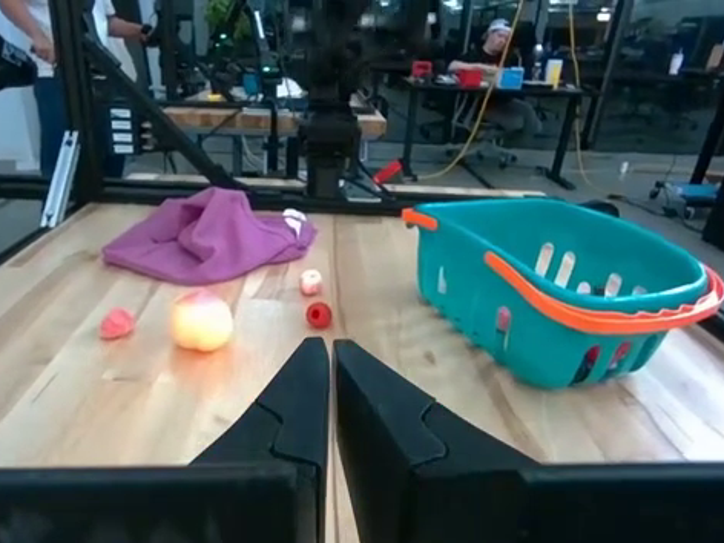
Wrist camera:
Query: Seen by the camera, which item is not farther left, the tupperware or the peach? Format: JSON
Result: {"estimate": "the tupperware"}
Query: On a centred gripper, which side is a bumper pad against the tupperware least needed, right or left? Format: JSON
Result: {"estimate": "left"}
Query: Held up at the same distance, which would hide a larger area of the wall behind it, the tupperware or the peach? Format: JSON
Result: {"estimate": "the tupperware"}
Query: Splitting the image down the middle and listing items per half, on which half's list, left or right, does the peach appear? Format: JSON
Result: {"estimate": "left"}
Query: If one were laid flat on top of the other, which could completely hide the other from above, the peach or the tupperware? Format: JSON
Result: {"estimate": "the tupperware"}
